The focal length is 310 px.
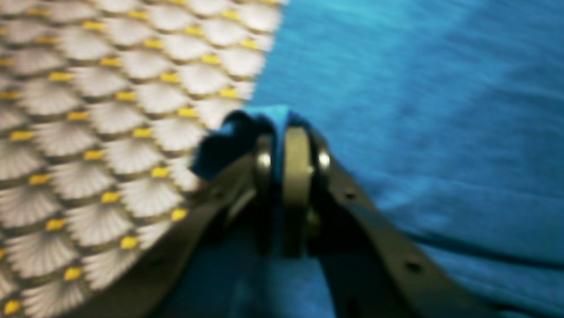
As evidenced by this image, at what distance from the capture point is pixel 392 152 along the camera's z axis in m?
0.189

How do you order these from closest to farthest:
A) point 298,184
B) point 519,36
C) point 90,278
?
point 298,184, point 90,278, point 519,36

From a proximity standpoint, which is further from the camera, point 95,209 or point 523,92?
point 523,92

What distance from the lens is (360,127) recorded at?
193mm

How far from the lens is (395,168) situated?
18.6 cm

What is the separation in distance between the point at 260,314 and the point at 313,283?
3.1 cm

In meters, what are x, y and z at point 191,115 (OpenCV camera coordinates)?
(-0.055, -0.027, 0.188)

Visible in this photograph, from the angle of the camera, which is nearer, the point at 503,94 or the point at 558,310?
the point at 558,310

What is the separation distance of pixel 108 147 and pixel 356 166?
145 millimetres

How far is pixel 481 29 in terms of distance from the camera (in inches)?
9.17

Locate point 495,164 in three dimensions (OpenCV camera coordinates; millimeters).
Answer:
(138, 3, 194)

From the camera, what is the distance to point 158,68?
19.6 centimetres

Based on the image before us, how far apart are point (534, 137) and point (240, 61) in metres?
0.205

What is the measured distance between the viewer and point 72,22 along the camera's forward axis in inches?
7.97

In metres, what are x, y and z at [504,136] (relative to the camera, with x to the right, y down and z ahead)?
(0.149, -0.015, 0.202)

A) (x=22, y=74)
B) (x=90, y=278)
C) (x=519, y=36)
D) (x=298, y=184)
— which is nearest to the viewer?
(x=298, y=184)

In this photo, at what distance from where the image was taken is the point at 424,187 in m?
0.182

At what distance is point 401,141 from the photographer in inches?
7.54

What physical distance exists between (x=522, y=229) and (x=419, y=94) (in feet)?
0.337

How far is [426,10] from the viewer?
9.23 inches

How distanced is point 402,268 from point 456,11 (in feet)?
0.816

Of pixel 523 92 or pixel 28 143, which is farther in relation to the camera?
pixel 523 92

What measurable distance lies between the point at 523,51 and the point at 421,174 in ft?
0.465
